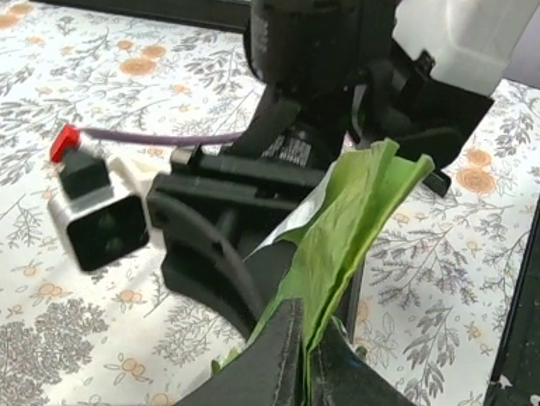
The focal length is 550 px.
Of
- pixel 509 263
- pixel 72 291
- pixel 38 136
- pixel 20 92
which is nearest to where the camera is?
pixel 72 291

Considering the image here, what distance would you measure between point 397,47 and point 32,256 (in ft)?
1.044

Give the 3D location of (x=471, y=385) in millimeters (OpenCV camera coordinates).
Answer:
(145, 131, 376)

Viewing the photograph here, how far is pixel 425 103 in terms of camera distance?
0.317 meters

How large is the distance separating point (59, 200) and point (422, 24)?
0.218 meters

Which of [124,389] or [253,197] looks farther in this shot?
[124,389]

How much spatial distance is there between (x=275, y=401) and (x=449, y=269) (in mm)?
410

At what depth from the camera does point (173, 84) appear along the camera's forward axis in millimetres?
645

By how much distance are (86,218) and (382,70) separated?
0.173 meters

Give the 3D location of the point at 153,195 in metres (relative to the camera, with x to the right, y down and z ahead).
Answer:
(-0.051, -0.003, 0.247)

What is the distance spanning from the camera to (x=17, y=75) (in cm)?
63.9

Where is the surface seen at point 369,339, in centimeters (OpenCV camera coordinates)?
(7.5, 10.2, 40.2)

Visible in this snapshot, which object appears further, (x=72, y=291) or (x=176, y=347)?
(x=72, y=291)

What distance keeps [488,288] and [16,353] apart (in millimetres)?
364

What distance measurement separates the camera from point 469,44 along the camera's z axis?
30.5 cm

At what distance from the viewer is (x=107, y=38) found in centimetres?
71.3

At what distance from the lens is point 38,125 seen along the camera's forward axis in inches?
22.59

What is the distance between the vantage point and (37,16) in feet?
2.441

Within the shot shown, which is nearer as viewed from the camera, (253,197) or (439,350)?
(253,197)

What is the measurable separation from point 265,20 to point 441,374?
268mm

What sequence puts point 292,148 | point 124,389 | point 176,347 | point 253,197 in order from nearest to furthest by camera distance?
1. point 253,197
2. point 292,148
3. point 124,389
4. point 176,347

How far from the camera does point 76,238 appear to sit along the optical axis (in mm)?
277

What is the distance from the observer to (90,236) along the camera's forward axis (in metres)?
0.282
